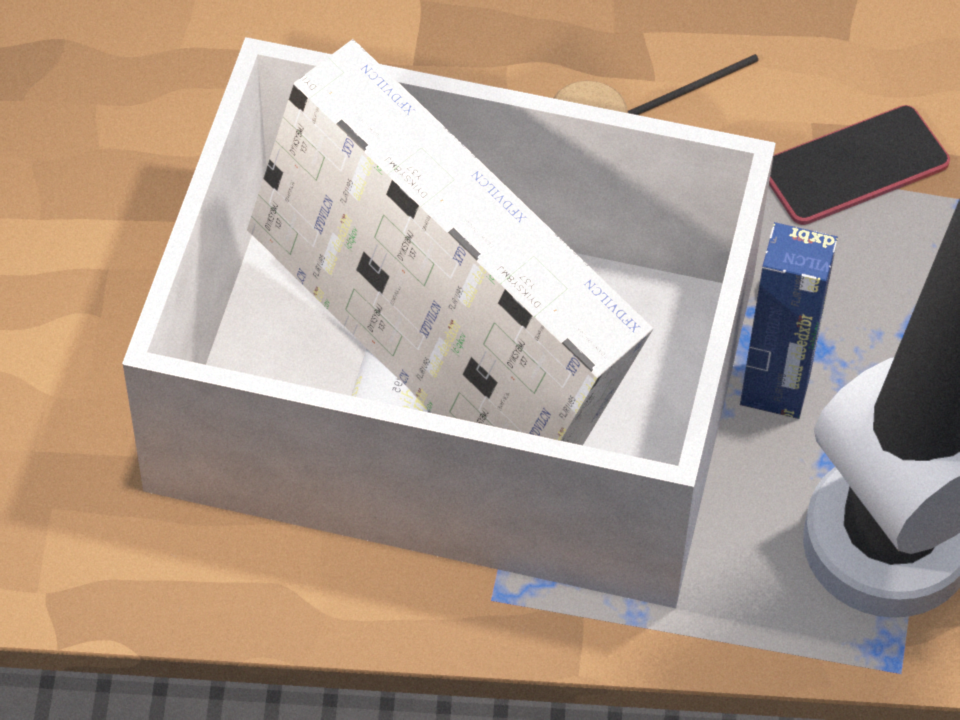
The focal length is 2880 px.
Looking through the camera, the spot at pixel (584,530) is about 201 cm away.
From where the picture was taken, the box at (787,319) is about 206 cm away.
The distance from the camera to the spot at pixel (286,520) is 210 cm.
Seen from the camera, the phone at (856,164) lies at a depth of 228 cm.
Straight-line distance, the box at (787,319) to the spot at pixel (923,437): 18 cm.
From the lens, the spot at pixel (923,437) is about 192 cm away.
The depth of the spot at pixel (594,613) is 207 cm.
